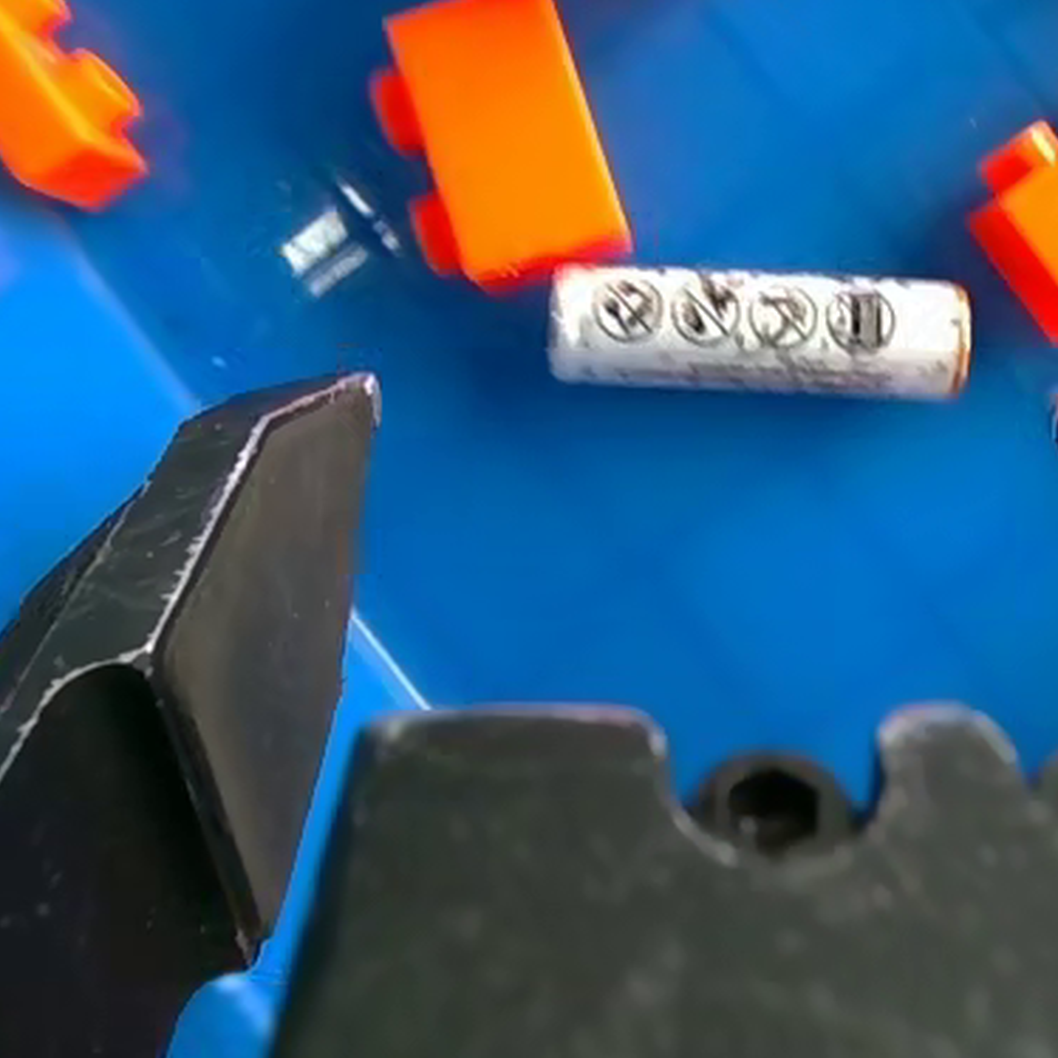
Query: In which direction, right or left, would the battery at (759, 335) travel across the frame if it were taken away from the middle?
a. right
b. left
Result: a
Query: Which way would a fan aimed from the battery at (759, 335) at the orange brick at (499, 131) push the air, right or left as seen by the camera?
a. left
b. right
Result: a
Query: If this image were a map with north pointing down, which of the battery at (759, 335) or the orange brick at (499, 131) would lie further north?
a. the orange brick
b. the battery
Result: b
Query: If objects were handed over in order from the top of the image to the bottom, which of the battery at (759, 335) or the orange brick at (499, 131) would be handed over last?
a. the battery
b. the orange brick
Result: a
